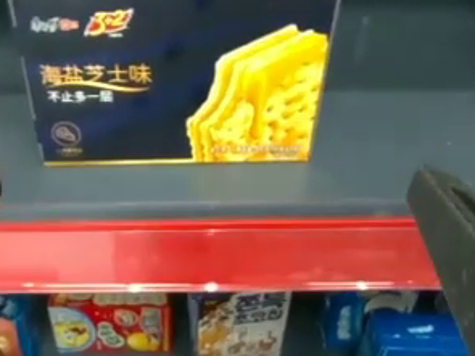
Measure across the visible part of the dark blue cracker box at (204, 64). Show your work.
Real size: about 15.8 cm
Edge pixels: (22, 67), (326, 63)
Apparent size = sqrt((326 - 22)^2 + (67 - 63)^2) = 304 px
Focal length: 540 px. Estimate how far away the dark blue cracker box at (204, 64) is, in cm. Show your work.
Distance = focal length * real size / apparent size = 540 * 15.8 / 304 = 28.1 cm
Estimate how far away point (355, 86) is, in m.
0.38
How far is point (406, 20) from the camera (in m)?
0.46
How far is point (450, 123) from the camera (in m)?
0.34
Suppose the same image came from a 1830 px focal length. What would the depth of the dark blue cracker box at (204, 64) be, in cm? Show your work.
Distance = focal length * real size / apparent size = 1830 * 15.8 / 304 = 95.1 cm
